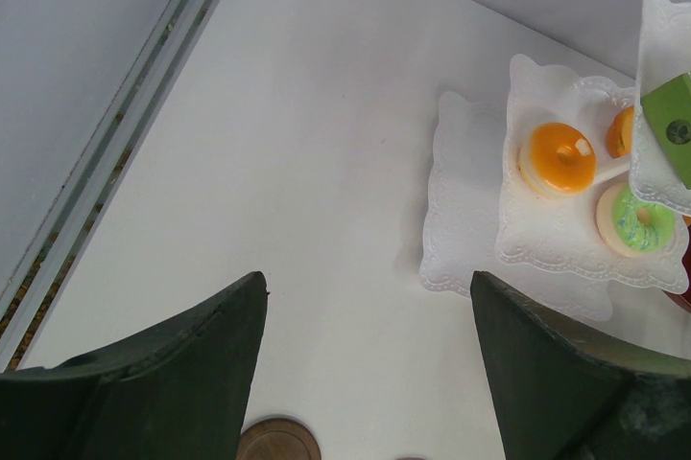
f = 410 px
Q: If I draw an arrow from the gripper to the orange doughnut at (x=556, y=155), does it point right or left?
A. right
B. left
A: A
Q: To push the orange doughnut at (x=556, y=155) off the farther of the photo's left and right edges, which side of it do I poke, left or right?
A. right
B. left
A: A
